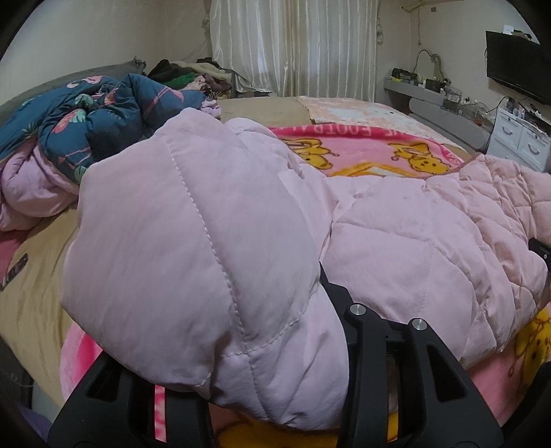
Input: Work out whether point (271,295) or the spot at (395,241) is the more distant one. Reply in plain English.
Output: The spot at (395,241) is deeper.
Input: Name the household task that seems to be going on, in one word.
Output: Folding
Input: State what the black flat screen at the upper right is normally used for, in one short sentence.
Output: It is normally used for watching videos or showing images.
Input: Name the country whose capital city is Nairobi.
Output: Kenya
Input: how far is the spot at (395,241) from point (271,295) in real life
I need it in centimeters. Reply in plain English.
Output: Straight line: 11.5 cm.
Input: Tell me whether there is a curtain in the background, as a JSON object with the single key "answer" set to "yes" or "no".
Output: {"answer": "yes"}
